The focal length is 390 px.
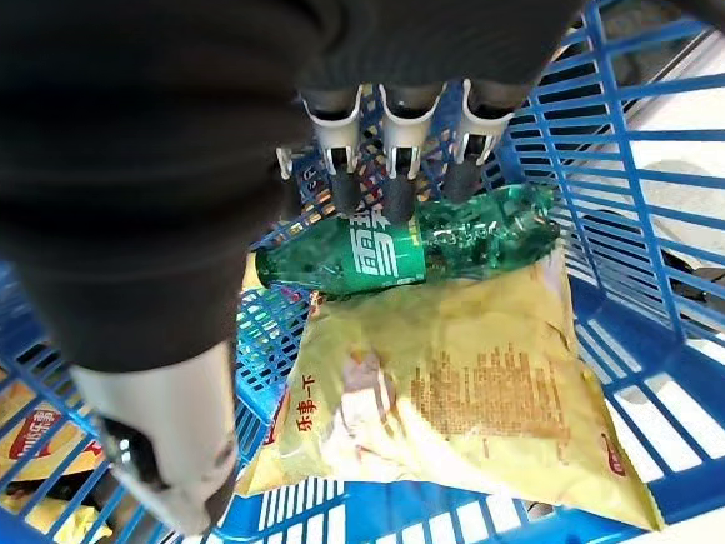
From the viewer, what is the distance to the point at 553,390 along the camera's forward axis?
0.18m

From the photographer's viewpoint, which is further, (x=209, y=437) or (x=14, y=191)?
(x=209, y=437)

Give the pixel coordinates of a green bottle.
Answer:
(410, 250)

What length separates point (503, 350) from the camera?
0.20 metres

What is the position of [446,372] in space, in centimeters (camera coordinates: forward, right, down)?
(19.5, 4.2, 5.0)

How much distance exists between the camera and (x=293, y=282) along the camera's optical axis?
8.96 inches

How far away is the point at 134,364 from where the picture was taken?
0.06 m

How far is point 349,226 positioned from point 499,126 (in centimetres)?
10.0

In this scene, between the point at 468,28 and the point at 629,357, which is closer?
the point at 468,28

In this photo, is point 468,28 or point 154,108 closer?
point 154,108

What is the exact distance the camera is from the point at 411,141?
0.15 metres

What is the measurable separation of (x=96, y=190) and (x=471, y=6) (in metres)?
0.06

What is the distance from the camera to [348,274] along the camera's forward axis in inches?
8.72

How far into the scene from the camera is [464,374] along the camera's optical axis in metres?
0.19

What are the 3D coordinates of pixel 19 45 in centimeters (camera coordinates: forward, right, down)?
(3.7, -3.3, -2.2)

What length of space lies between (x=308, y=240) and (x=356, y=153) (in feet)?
0.23

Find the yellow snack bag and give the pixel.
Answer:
(461,383)

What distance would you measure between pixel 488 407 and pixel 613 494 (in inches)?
2.28

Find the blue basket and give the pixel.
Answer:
(661, 294)

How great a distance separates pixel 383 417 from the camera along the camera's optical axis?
19.1 cm
